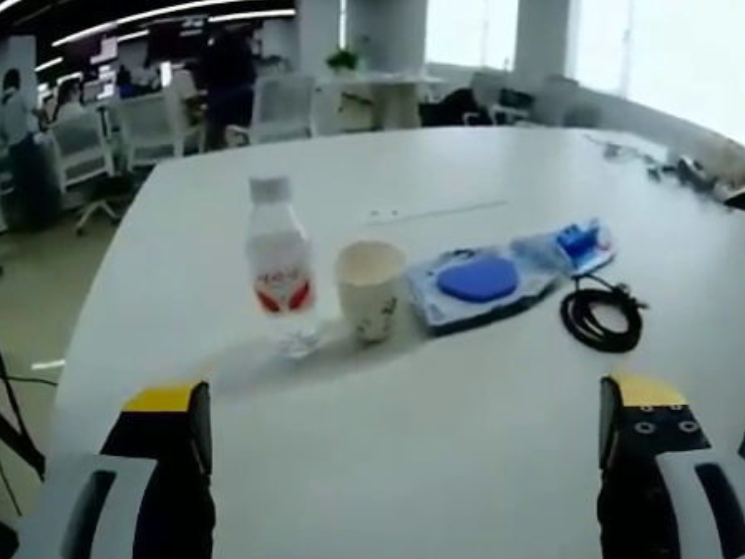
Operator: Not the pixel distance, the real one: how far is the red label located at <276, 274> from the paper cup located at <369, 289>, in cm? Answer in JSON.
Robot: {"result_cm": 8.0}
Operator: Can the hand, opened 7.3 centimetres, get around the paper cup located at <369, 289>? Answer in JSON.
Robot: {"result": true}
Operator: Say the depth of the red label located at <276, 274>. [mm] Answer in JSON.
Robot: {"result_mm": 260}
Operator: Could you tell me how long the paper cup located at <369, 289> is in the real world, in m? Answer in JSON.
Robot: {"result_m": 0.102}
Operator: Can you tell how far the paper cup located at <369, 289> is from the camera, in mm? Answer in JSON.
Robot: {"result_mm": 297}
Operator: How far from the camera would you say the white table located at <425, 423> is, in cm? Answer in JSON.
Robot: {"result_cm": 25.9}
